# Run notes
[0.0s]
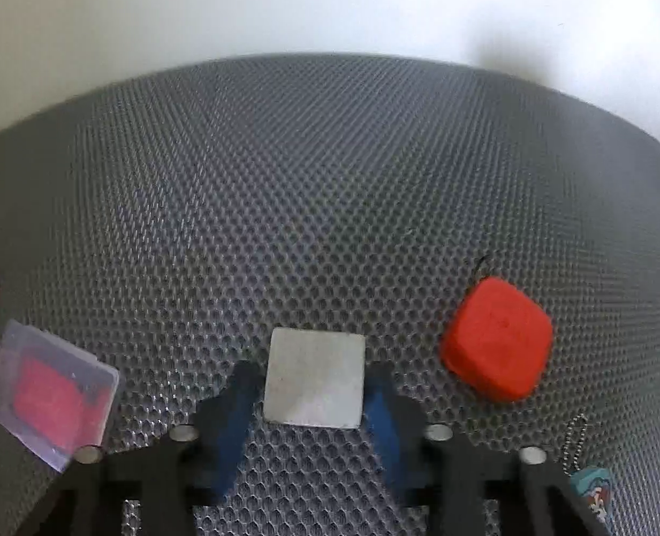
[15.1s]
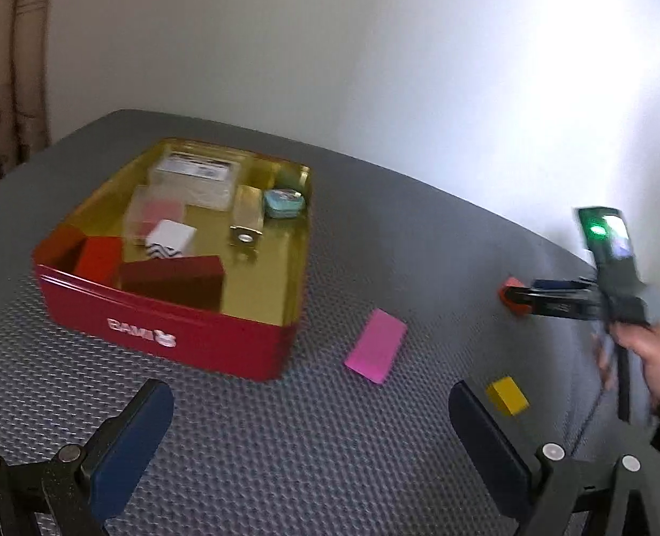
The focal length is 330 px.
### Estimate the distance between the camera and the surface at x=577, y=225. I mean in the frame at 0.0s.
0.230 m

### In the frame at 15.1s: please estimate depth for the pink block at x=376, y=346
0.224 m

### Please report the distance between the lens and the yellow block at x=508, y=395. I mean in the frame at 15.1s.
0.227 m

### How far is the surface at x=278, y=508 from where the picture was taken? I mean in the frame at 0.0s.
0.130 m

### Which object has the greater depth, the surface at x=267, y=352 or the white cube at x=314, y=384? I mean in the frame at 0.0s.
the surface at x=267, y=352

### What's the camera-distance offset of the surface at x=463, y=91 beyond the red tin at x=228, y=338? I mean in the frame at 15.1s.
0.281 m

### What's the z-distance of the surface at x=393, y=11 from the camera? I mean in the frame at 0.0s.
0.297 m

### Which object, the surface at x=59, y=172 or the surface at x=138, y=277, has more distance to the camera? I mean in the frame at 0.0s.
the surface at x=59, y=172

